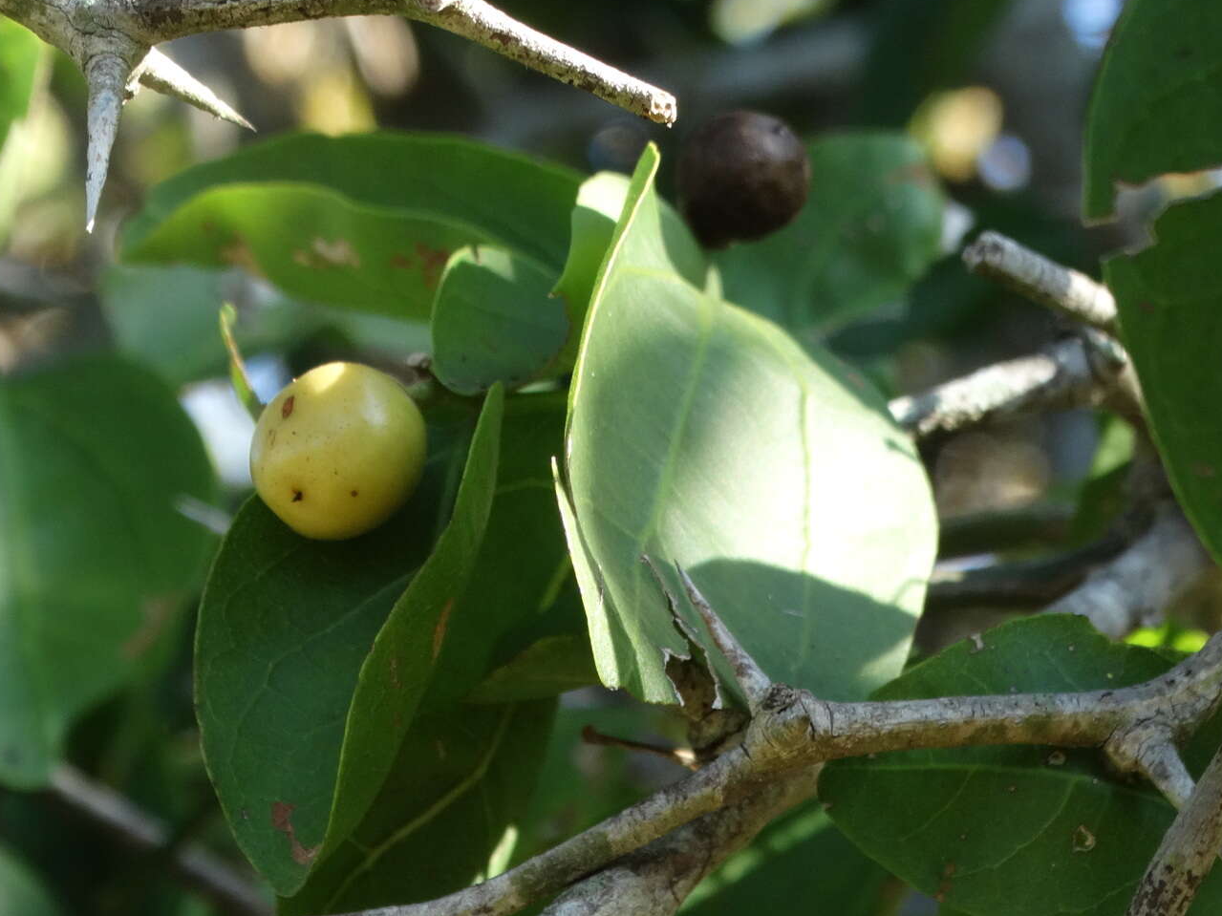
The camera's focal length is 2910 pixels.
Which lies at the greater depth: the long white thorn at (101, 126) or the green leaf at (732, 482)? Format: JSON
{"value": "green leaf"}
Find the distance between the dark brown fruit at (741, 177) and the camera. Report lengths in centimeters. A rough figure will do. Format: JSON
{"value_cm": 25}
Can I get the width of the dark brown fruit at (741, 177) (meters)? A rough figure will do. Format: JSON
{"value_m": 0.01}
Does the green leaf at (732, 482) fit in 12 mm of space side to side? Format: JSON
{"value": false}
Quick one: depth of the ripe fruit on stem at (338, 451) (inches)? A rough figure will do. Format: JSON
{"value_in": 8}
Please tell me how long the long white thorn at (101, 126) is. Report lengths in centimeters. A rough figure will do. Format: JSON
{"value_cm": 1}
